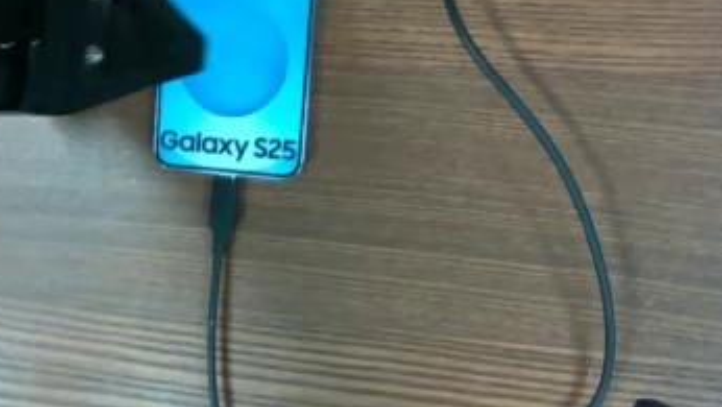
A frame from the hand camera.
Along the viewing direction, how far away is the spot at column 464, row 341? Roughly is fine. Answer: Around 30 centimeters
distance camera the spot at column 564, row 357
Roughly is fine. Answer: Around 30 centimeters
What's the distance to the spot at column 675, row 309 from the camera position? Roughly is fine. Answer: Around 29 centimeters
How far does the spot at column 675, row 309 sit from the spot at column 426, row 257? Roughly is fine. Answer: Around 10 centimeters
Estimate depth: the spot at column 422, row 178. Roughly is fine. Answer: Around 30 centimeters
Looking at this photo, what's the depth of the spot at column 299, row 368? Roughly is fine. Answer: Around 31 centimeters
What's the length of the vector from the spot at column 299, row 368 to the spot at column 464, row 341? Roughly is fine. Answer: Around 8 centimeters
